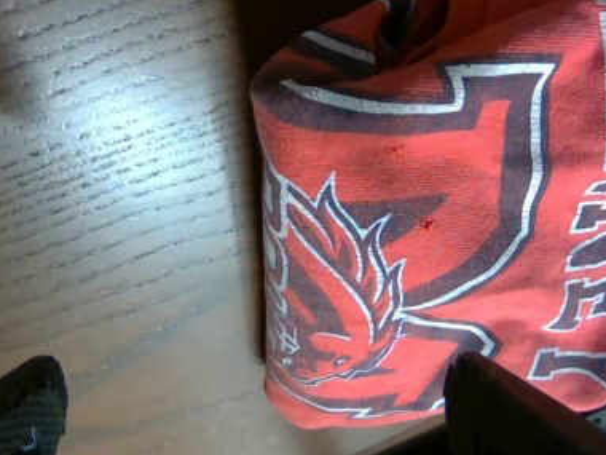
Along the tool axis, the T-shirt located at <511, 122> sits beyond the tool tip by 35 millimeters.
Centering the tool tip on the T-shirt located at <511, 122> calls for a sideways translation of 55 millimeters to the right.
